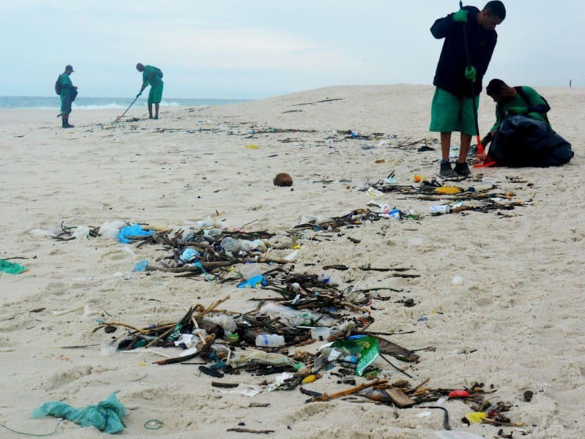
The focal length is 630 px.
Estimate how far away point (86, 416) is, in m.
2.033
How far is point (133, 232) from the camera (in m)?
4.430
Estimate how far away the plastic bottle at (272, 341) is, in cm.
270.9
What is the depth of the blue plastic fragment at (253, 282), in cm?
344.1
